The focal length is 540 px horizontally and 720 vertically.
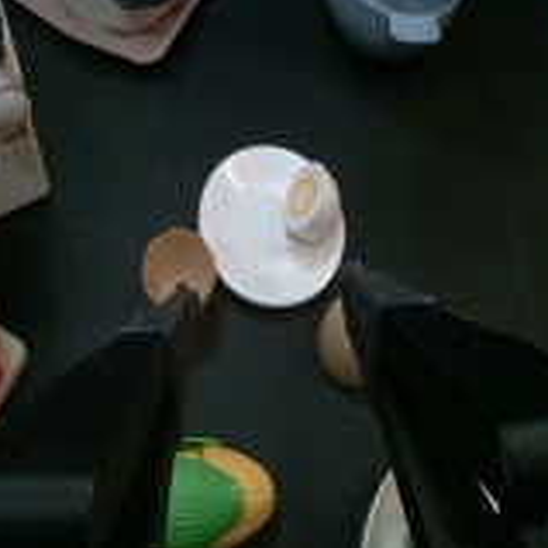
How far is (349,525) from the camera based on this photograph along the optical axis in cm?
29.2

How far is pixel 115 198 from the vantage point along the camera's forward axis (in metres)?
0.350

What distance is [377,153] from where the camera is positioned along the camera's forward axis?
1.298ft

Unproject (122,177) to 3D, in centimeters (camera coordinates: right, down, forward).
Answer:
(-10.2, -4.9, 35.7)

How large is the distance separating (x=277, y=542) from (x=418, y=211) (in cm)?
19.3

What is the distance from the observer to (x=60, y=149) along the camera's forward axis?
359mm

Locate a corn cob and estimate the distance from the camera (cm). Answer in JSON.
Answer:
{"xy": [215, 504], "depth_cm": 25.2}

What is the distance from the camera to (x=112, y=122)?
1.227 feet

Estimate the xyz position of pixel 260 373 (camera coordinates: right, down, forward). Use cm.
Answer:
(-0.8, 4.3, 31.7)

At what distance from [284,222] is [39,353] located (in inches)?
6.19

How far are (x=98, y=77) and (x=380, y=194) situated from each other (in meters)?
0.216

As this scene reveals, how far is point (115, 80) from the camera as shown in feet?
1.276

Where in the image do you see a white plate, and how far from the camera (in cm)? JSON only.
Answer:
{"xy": [253, 246], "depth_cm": 34.6}

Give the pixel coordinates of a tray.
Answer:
(143, 43)

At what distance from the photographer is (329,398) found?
0.317 meters

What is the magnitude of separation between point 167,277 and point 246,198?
7.4 cm

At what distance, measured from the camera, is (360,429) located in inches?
12.29
